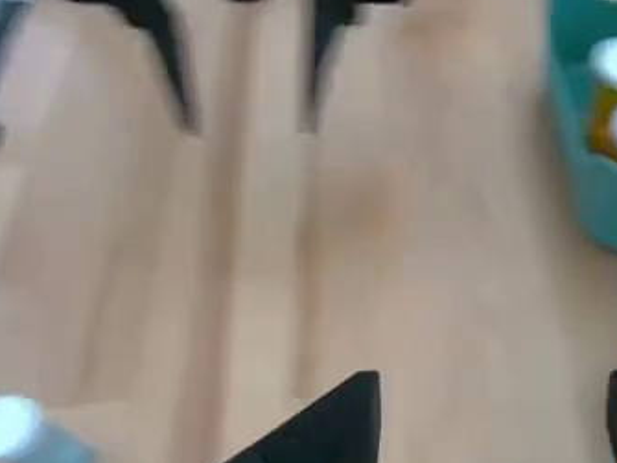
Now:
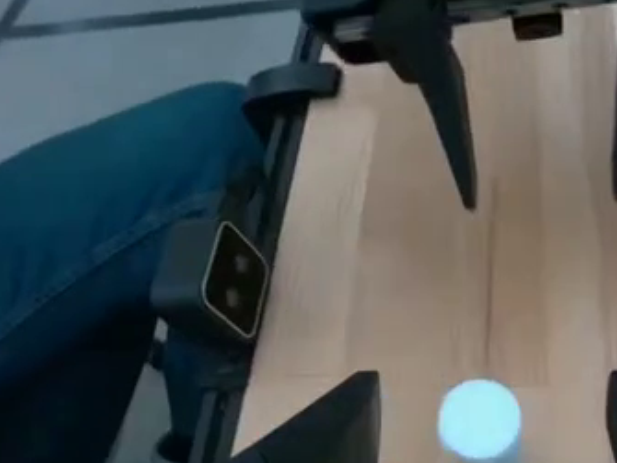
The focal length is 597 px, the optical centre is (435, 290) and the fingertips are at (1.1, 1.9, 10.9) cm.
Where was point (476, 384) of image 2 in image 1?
[6, 398]
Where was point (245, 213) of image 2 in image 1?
out of view
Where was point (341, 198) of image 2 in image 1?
out of view
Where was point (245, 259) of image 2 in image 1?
out of view
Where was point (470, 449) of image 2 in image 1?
out of view
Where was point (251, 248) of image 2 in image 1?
out of view
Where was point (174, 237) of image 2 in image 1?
out of view
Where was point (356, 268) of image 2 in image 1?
out of view
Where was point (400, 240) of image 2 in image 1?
[30, 281]
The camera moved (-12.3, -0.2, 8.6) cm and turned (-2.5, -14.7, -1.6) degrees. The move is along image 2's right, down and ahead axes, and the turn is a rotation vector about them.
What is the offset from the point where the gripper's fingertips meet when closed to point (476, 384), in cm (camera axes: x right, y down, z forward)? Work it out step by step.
Same point in image 1: (6, 398)
Lens distortion: small
With the camera's turn undone = (6, 398) rotated by (2.5, 14.7, 1.6) degrees = (206, 351)
Disparity in x = 206 − 476 = -270 px
Pixels from centre = 206 − 435 = -229 px
Depth = (focal length × move right − pixels from centre × move ahead) ÷ disparity = (597 × (-12.3) − (-229) × 8.6) ÷ (-270) = (-7343.1 − (-1969.4)) ÷ (-270) = -5373.7 ÷ (-270) = 19.9 cm
Right of the camera = (x − centre x) × depth ÷ focal length = (476 − 435) × 19.9 ÷ 597 = 1.4 cm
Down from the camera = (y − centre y) × depth ÷ focal length = (384 − 290) × 19.9 ÷ 597 = 3.1 cm
From the fingertips = (right, down, depth) − fingertips = (1.4, 3.1, 19.9) − (1.1, 1.9, 10.9) = (0.3, 1.2, 9.0) cm
Between the fingers? no
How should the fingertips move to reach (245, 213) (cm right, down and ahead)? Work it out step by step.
Same point in image 1: out of view, so can't triangulate
Estimated depth ≈ 30.1 cm
Right of the camera = (x − centre x) × depth ÷ focal length = (245 − 435) × 30.1 ÷ 597 = -9.6 cm
Down from the camera = (y − centre y) × depth ÷ focal length = (213 − 290) × 30.1 ÷ 597 = -3.9 cm
From the fingertips = (right, down, depth) − fingertips = (-9.6, -3.9, 30.1) − (1.1, 1.9, 10.9) = (-10.7, -5.8, 19.2) cm
Between the fingers? no
